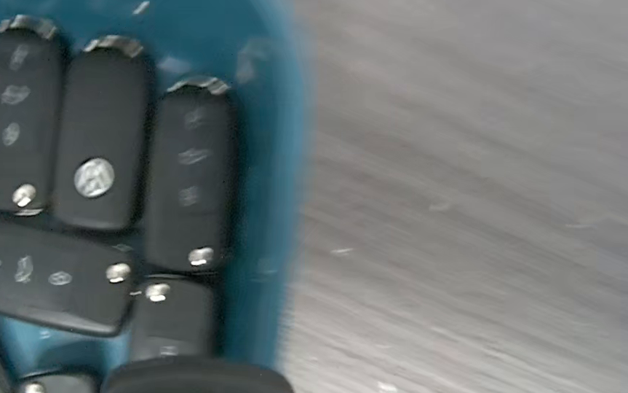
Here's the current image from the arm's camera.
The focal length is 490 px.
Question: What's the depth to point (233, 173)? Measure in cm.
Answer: approximately 17.6cm

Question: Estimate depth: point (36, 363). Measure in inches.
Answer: approximately 6.4in

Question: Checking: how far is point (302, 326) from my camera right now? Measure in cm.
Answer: approximately 19.3cm

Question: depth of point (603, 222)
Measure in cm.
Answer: approximately 22.2cm

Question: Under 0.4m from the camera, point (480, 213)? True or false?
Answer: true

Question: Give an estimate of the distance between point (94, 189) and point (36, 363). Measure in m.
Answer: approximately 0.066m

